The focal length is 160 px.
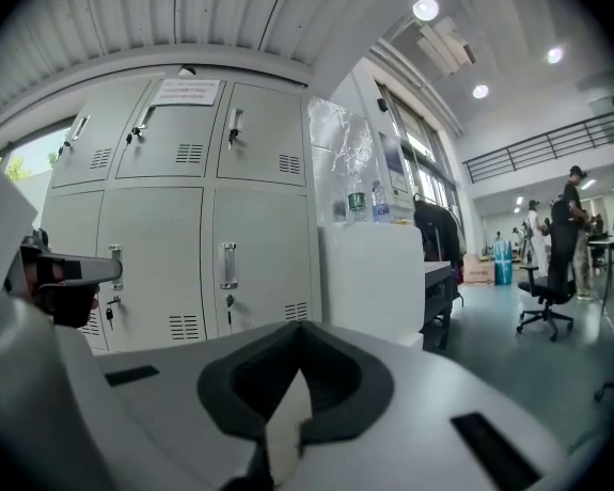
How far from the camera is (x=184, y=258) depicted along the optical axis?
32.1cm

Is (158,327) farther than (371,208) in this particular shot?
No

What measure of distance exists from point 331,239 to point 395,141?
76.79 inches

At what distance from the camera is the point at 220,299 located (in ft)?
1.145

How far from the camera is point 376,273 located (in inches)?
19.88

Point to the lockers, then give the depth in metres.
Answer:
(223, 237), 0.367 metres

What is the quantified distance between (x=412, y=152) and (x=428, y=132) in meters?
2.377

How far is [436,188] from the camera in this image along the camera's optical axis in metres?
2.783

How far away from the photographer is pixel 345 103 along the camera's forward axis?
131.4cm

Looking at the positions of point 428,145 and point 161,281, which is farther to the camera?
point 428,145

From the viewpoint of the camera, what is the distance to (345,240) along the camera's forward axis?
0.472 metres

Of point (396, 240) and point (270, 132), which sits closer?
point (270, 132)

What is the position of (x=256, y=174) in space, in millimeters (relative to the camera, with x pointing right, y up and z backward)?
(-140, 200, -418)

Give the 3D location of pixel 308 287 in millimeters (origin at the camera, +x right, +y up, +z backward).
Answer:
(3, -121, -454)

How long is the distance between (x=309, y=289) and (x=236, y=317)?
0.210 m

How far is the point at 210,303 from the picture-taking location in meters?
0.339

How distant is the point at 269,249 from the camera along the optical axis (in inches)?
16.39

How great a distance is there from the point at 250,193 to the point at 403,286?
24.68 inches
